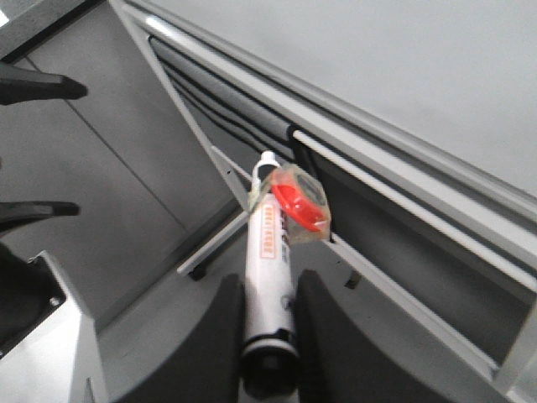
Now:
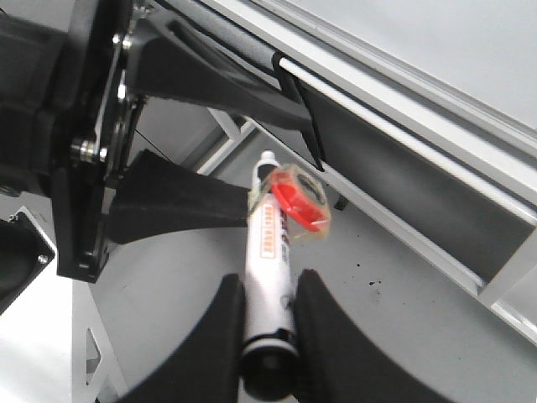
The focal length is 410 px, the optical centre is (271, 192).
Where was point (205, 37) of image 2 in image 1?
[229, 112]
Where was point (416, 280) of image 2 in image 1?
[429, 367]
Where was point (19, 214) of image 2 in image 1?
[38, 258]
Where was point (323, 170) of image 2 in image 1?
[334, 241]
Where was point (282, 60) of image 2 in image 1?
[296, 132]
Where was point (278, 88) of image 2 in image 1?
[292, 158]
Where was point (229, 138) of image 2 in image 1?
[243, 209]
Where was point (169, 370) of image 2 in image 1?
on the gripper
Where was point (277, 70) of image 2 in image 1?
[291, 141]
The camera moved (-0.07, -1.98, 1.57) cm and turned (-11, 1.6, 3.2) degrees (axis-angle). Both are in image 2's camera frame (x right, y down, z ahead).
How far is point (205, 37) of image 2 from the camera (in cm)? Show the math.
Match in image 1: (229, 112)
Lens distortion: small
Corrected for the turn = (229, 112) rotated by (11, -1.6, -3.2) degrees = (208, 29)
Disparity in y = 29 - 37 = -8 px, too small to triangulate
Depth by eye ≈ 57.6 cm
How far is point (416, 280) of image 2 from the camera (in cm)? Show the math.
Match in image 1: (429, 367)
Lens distortion: small
Corrected for the turn = (429, 367) rotated by (11, -1.6, -3.2) degrees = (414, 271)
Disparity in y = 271 - 280 = -9 px, too small to triangulate
Depth by eye ≈ 99.4 cm
